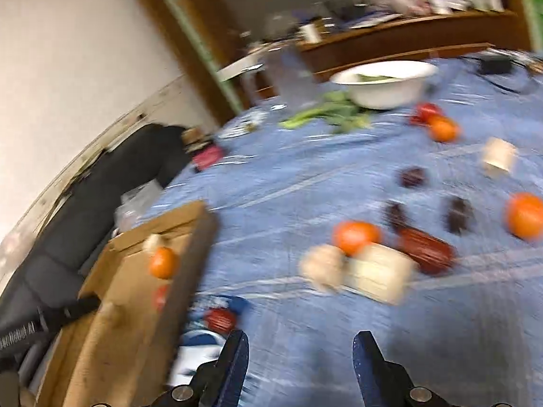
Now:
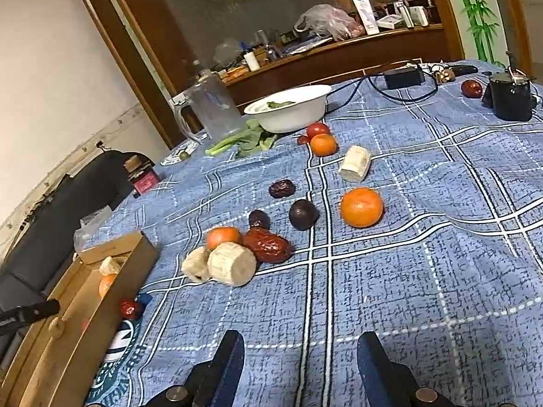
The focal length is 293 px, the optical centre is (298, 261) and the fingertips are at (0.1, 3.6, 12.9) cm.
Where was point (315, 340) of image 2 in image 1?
[509, 381]
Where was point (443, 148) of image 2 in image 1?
out of view
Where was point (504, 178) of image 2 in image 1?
out of view
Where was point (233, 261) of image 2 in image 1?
[394, 272]
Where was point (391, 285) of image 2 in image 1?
out of view
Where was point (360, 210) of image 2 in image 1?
[531, 220]
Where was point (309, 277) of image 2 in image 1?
[488, 301]
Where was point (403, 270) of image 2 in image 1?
out of view
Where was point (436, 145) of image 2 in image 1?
out of view
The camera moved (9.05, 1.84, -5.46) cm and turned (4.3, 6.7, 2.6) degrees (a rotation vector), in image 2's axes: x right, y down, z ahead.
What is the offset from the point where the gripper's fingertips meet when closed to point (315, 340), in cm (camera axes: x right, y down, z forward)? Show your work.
Same point in image 1: (509, 381)
Lens distortion: too large to triangulate
Depth by eye ≈ 17.8 cm
Right of the camera = (x − centre x) × depth / focal length = (315 − 298) × 17.8 / 293 = 1.0 cm
Down from the camera = (y − centre y) × depth / focal length = (340 − 261) × 17.8 / 293 = 4.8 cm
Offset = (right, down, depth) − fingertips = (1.0, 4.8, 17.8) − (0.1, 3.6, 12.9) = (0.9, 1.2, 4.9) cm
Would the fingertips close on that exact spot? no
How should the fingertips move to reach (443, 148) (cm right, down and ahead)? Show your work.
Same point in image 1: out of view, so can't triangulate
Depth by eye ≈ 27.1 cm
Right of the camera ≈ 15.6 cm
Down from the camera ≈ -12.2 cm
Offset = (right, down, depth) − fingertips = (15.6, -12.2, 27.1) − (0.1, 3.6, 12.9) = (15.5, -15.8, 14.2) cm
Would the fingertips close on that exact spot? no
